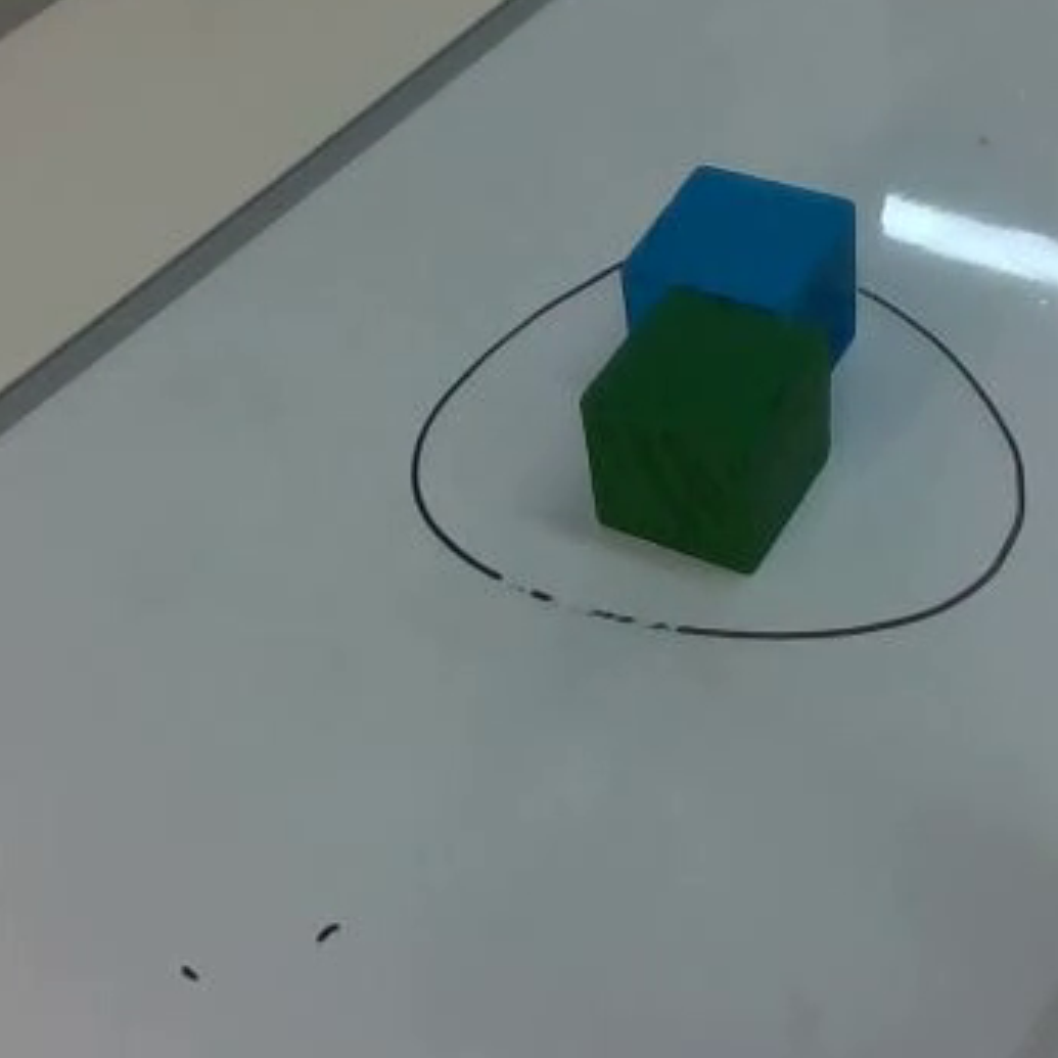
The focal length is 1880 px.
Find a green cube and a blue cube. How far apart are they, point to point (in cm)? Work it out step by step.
Green cube: at (706, 415), depth ≈ 47.6 cm
Blue cube: at (755, 243), depth ≈ 51.4 cm
Difference in the image plane ≈ 5.4 cm
Depth difference = 51.4 - 47.6 = 3.8 cm
Distance = √(difference in the image plane² + depth difference²) = √(5.4² + 3.8²) = 6.6 cm
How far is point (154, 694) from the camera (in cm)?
51.2
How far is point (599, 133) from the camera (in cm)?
64.9
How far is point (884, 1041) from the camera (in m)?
0.417
